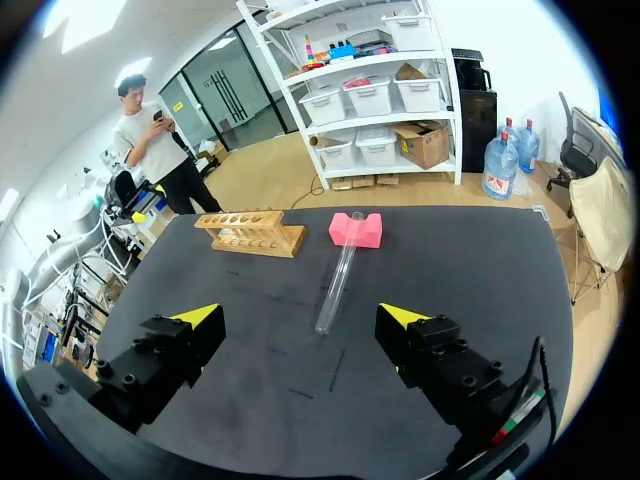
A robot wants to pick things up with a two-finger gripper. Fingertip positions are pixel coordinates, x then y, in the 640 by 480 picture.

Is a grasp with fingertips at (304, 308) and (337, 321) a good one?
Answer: No

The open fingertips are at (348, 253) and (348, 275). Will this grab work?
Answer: No

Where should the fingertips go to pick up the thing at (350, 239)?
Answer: [[335, 254], [366, 262]]

